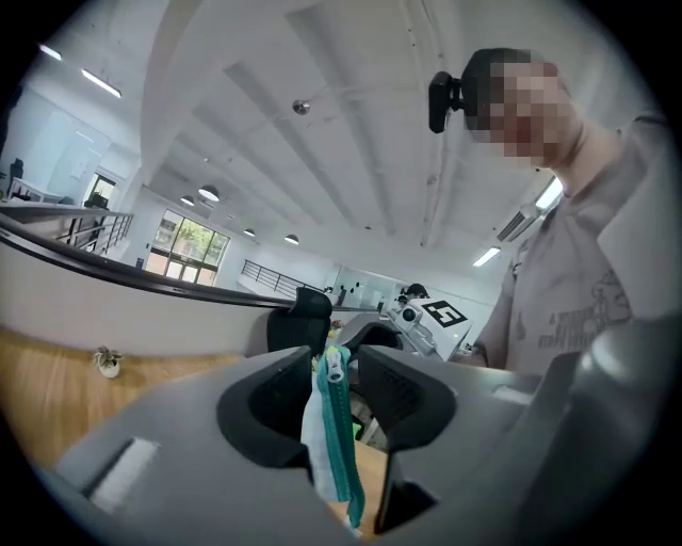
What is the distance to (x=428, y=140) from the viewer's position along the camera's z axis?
1898 mm

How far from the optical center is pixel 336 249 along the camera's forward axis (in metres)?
6.241

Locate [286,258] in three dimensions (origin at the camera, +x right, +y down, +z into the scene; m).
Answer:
(-2.255, -0.507, 6.951)

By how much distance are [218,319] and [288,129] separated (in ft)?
12.029

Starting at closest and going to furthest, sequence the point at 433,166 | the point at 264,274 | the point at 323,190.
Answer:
the point at 433,166 < the point at 323,190 < the point at 264,274

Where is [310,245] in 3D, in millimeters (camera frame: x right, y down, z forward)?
(-1090, -1007, 6579)

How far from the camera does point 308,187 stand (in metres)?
4.428

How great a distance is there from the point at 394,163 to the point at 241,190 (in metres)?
5.155

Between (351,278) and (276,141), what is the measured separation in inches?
220.82

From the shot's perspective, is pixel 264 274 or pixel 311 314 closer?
pixel 311 314

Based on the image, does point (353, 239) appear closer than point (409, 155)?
No

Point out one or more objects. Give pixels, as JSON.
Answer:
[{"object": "teal zipper pouch", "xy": [339, 447]}]

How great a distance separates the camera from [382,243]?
580.4cm

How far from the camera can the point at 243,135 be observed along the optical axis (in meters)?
2.755

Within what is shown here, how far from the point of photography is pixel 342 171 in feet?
11.325

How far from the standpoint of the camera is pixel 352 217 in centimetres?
543.2

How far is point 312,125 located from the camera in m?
2.378

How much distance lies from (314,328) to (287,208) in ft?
19.507
